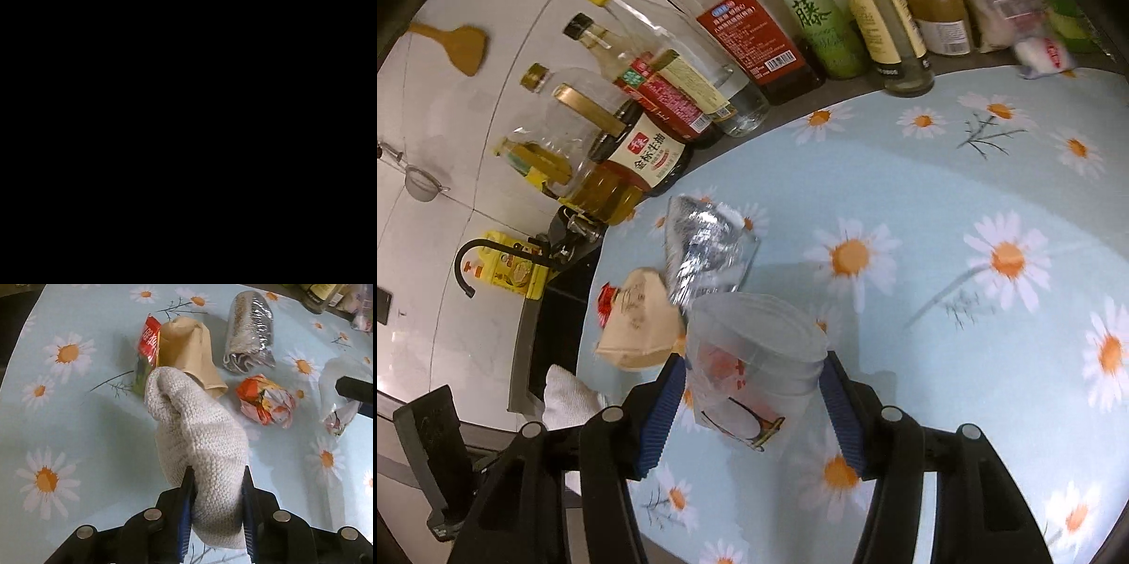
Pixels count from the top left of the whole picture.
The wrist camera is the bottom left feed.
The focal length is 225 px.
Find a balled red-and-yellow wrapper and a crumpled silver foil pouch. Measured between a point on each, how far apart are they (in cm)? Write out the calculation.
Balled red-and-yellow wrapper: at (265, 400), depth ≈ 21.0 cm
Crumpled silver foil pouch: at (249, 334), depth ≈ 21.9 cm
Difference across the image ≈ 7.0 cm
Depth difference = 21.9 - 21.0 = 0.9 cm
Straight-line distance = sqrt(difference across the image^2 + depth difference^2) = sqrt(7.0^2 + 0.9^2) = 7.1 cm
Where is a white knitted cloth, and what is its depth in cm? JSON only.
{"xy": [197, 443], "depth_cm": 9.9}
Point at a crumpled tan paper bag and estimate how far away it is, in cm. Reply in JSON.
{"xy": [189, 356], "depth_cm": 18.3}
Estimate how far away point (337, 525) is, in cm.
22.5
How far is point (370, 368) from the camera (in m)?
0.390
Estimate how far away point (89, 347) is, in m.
0.210
